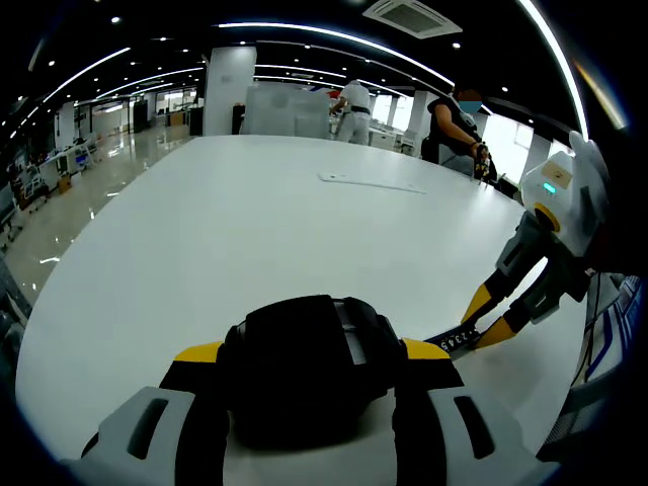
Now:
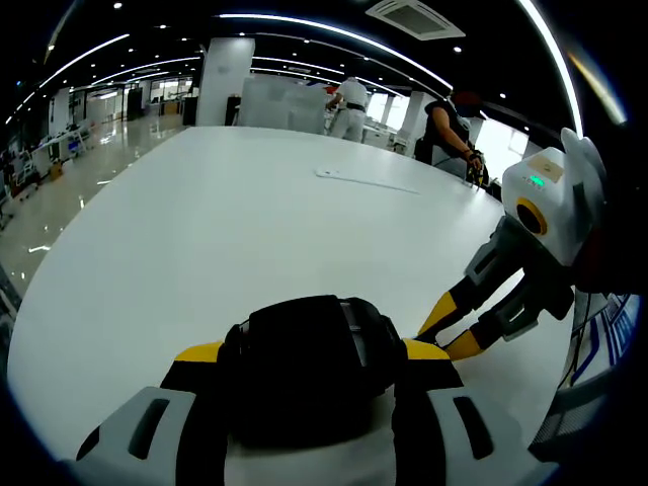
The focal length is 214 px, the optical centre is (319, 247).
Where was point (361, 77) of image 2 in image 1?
[364, 79]
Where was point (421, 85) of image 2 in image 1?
[423, 84]
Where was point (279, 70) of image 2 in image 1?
[283, 77]
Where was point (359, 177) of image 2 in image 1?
[366, 180]
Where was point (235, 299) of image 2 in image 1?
[241, 303]
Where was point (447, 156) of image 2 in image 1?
[453, 154]
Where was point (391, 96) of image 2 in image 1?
[395, 97]
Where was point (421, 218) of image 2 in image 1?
[429, 217]
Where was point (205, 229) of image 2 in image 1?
[212, 236]
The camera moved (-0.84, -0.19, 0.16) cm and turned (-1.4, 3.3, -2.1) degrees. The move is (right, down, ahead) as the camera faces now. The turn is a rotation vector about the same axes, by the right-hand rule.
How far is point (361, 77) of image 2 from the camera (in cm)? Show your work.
In image 1: (364, 79)
Lens distortion: too large to triangulate
Depth by eye ≈ 491.1 cm
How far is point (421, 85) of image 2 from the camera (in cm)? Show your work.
In image 1: (423, 84)
Lens distortion: too large to triangulate
Depth by eye ≈ 403.9 cm
